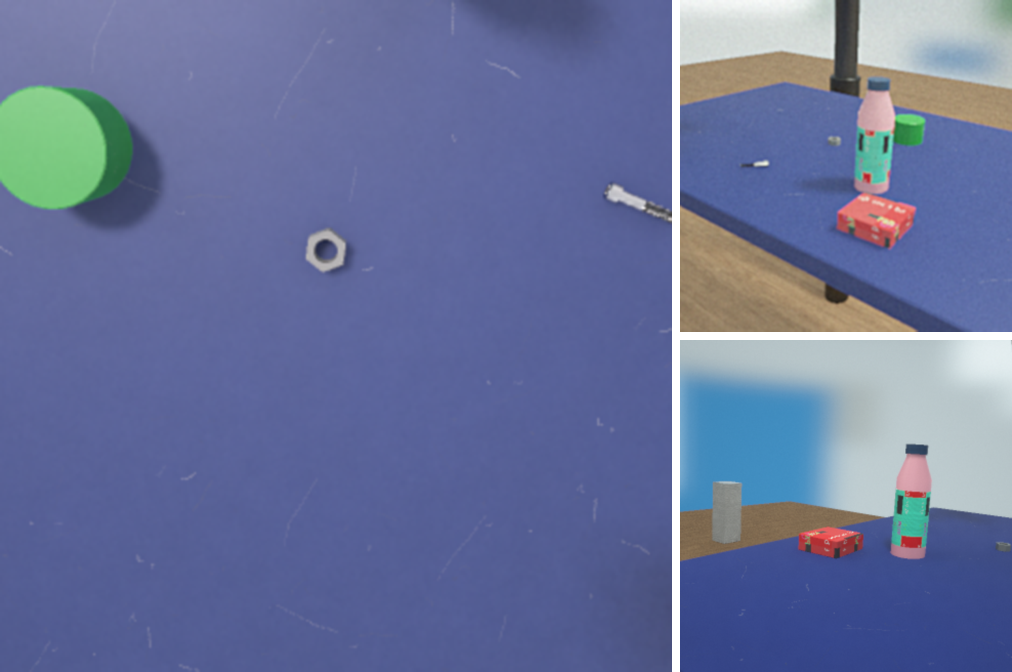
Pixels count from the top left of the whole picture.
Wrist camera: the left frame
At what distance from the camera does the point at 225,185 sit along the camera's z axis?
0.419 m

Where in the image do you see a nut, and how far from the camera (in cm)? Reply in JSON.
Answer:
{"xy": [325, 262], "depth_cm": 42.0}

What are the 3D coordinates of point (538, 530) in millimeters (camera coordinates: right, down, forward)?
(118, 114, 465)

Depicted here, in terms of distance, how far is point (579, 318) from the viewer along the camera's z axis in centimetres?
42.9

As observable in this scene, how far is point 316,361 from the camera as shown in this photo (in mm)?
443

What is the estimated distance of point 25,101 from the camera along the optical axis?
371 millimetres

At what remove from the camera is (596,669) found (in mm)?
489

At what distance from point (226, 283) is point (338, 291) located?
61 mm

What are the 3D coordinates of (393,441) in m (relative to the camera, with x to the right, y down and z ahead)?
(0.033, 0.060, 0.454)

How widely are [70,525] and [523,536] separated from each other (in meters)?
0.268

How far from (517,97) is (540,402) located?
0.537 feet

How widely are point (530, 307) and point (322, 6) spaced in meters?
0.187

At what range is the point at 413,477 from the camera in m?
0.460

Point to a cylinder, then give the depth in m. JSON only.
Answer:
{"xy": [58, 146], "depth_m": 0.376}

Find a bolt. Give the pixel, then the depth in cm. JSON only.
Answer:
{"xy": [640, 204], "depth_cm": 40.3}

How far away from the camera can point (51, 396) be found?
45.7 cm

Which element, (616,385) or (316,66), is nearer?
(316,66)

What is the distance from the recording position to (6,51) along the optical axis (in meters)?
0.406
